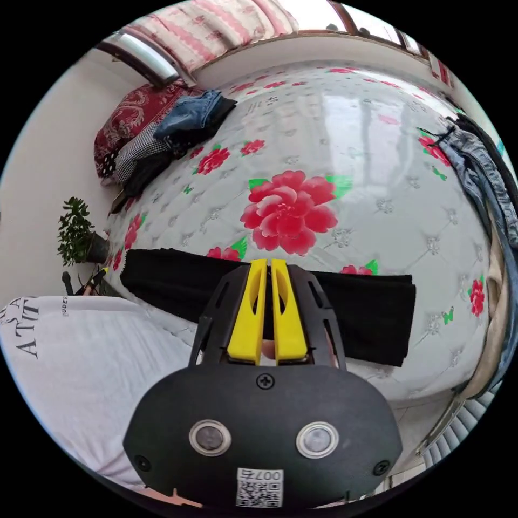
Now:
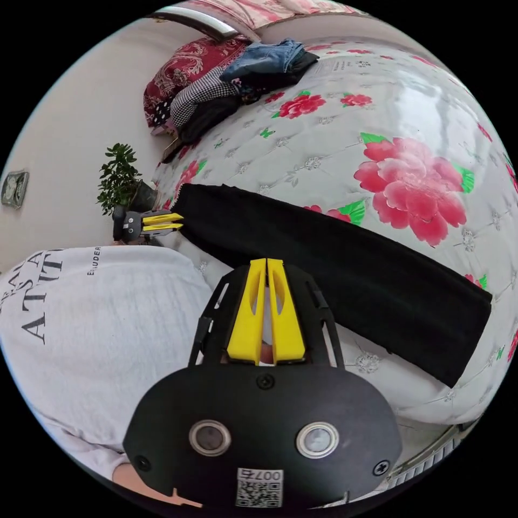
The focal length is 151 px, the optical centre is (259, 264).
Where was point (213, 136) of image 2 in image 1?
[152, 190]
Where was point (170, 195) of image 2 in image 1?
[121, 244]
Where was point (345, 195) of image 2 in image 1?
[234, 235]
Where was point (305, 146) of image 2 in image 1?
[211, 200]
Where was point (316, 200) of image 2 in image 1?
[217, 243]
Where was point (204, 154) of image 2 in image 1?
[145, 208]
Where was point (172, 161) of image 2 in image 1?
[121, 211]
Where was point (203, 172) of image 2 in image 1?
[145, 225]
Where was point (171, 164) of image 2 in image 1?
[119, 214]
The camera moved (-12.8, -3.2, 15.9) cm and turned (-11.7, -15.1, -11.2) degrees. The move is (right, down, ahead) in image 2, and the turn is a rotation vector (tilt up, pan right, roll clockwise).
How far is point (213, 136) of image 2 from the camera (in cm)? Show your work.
In image 1: (152, 190)
Lens distortion: too large to triangulate
Estimated depth ≈ 77.0 cm
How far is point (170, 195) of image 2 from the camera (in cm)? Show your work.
In image 1: (121, 244)
Lens distortion: too large to triangulate
Estimated depth ≈ 97.7 cm
